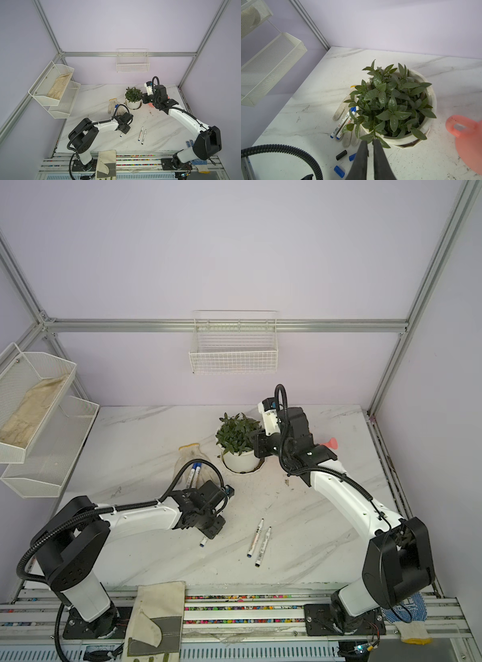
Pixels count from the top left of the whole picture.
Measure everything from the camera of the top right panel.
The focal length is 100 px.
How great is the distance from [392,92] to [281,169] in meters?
0.509

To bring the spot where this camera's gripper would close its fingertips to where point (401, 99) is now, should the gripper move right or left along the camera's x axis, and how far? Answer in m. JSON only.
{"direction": "right", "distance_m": 0.068}

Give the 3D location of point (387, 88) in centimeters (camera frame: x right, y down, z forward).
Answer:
(4.5, -0.2, 16.9)

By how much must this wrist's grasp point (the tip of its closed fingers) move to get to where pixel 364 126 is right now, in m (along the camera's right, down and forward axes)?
(-0.001, 0.014, 0.091)

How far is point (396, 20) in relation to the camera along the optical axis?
356 millimetres

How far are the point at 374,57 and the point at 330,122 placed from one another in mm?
348

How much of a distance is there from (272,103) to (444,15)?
2.782ft

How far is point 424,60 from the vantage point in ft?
1.267

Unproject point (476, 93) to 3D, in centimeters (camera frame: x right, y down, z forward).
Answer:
(33.2, 0.9, 26.9)

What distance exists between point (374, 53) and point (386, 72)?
0.354 m

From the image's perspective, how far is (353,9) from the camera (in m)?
0.418

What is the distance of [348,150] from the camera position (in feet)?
1.123

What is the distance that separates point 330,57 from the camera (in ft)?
2.200

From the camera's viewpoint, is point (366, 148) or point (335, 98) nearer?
point (366, 148)

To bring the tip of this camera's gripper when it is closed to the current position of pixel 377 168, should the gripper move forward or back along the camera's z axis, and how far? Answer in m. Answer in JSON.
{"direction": "back", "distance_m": 0.031}

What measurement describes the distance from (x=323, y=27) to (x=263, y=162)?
2.246ft

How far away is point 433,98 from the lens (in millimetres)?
179

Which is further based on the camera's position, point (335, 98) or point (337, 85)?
point (337, 85)

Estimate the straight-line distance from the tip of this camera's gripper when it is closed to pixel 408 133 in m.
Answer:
0.105

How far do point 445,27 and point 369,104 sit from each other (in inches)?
13.39

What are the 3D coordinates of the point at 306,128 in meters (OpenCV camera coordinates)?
(-0.237, 0.155, 0.463)

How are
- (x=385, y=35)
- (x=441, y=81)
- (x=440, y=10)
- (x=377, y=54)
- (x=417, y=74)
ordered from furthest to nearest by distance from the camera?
(x=377, y=54) > (x=385, y=35) > (x=441, y=81) > (x=440, y=10) > (x=417, y=74)

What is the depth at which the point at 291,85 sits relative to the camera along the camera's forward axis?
0.648m

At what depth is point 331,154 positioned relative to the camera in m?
0.360

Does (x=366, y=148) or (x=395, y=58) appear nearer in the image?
(x=366, y=148)

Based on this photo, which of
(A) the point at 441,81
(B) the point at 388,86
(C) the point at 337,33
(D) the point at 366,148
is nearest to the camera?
(D) the point at 366,148

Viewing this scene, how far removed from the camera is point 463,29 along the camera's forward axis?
27.0cm
